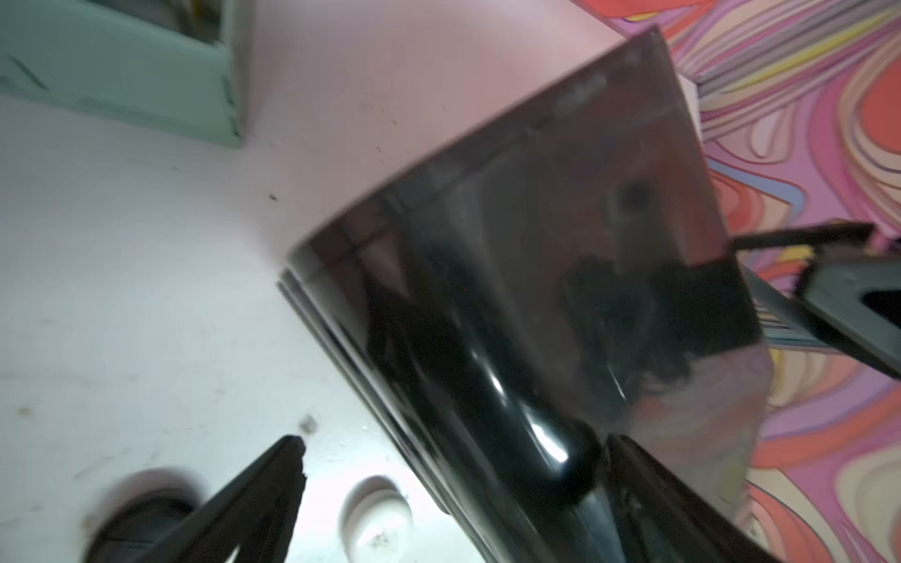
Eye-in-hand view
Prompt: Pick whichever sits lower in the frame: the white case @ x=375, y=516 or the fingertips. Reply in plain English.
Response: In the frame, the white case @ x=375, y=516 appears lower than the fingertips.

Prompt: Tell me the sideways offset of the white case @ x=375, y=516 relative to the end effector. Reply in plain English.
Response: Roughly 5.3 cm to the left for the white case @ x=375, y=516.

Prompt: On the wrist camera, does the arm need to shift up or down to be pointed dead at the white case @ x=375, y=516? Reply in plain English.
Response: Go down to aim at the white case @ x=375, y=516.

